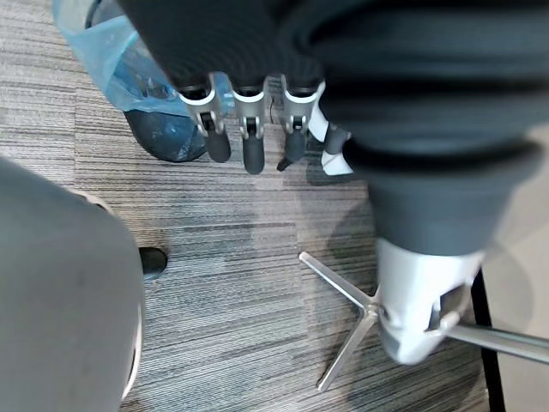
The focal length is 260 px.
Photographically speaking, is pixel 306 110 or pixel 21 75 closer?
pixel 306 110

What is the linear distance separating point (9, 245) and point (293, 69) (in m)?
0.139

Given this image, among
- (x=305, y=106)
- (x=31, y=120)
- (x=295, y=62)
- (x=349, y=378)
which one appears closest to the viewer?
(x=295, y=62)

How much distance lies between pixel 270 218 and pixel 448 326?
579mm

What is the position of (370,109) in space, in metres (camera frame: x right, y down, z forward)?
(0.017, -0.021, 0.052)

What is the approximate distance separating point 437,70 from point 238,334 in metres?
0.614

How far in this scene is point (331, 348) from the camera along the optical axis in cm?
65.7

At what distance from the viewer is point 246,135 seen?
147 millimetres

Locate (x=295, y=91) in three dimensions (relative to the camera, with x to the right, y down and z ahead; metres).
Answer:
(0.006, -0.054, 0.116)

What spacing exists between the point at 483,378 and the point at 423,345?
41.18 inches

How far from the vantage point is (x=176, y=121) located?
514 mm

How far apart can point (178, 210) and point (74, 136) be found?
240 mm

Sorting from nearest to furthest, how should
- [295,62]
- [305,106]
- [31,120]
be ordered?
1. [295,62]
2. [305,106]
3. [31,120]

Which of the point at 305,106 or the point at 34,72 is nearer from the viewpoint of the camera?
the point at 305,106

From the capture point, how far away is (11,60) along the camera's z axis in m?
0.484

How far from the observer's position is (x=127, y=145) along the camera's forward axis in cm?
54.2

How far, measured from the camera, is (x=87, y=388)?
0.451 feet

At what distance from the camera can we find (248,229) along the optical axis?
61.7 cm

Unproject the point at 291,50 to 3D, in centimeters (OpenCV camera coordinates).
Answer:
(0.2, -4.0, 6.4)

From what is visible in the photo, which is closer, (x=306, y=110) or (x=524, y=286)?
(x=306, y=110)

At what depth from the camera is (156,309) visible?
516 mm

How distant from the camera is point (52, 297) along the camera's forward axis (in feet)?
0.412
